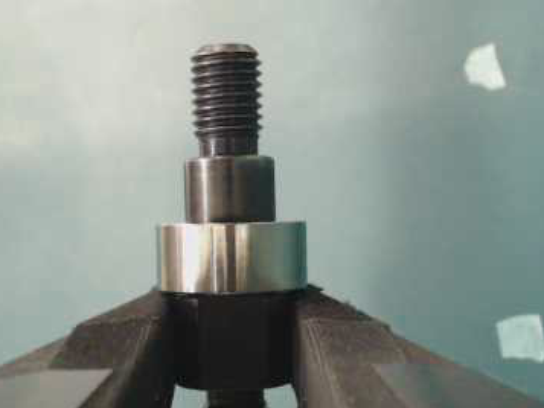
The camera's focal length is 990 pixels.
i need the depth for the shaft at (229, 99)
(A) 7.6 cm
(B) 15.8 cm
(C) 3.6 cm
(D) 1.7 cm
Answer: B
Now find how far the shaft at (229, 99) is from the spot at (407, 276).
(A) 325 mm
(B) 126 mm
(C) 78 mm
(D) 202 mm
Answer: B
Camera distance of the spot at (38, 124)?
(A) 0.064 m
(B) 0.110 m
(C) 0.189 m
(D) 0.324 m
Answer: D
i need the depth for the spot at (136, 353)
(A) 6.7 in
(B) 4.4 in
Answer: B
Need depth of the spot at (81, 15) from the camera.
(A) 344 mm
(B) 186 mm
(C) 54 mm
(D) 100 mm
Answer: A
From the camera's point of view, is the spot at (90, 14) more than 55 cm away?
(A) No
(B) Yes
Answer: A
